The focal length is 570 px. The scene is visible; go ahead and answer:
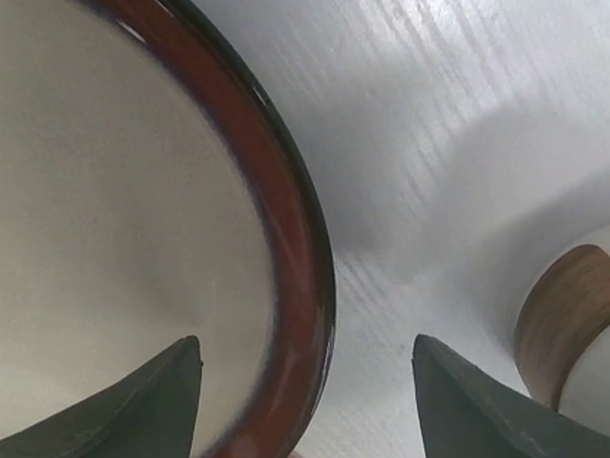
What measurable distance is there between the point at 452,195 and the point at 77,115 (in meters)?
0.098

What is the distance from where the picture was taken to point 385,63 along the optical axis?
139mm

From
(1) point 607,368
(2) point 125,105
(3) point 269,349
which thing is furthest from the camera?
(3) point 269,349

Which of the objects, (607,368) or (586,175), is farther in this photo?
(586,175)

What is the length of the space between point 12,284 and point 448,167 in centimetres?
12.7

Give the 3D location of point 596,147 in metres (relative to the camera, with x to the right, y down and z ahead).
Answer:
(0.075, -0.021, 0.147)

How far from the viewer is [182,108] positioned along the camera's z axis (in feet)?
0.459

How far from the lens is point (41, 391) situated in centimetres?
17.9

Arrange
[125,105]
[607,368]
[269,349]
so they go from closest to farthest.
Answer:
[607,368]
[125,105]
[269,349]

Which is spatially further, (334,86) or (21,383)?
(21,383)

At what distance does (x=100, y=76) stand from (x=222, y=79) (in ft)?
0.096

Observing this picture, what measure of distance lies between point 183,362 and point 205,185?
47mm

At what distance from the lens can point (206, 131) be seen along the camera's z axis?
0.142 meters

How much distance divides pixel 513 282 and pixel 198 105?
0.100 metres

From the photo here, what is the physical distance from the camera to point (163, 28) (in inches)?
5.21

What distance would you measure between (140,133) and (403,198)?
69 mm

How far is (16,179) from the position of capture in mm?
150

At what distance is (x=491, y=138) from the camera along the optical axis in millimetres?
147

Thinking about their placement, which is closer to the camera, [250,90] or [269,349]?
[250,90]

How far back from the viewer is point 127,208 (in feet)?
0.497

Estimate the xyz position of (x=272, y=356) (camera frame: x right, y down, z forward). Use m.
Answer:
(-0.010, 0.038, 0.166)

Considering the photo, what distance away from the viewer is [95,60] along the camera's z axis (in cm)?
13.7

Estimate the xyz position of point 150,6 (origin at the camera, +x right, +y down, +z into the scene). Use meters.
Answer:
(-0.034, -0.049, 0.131)
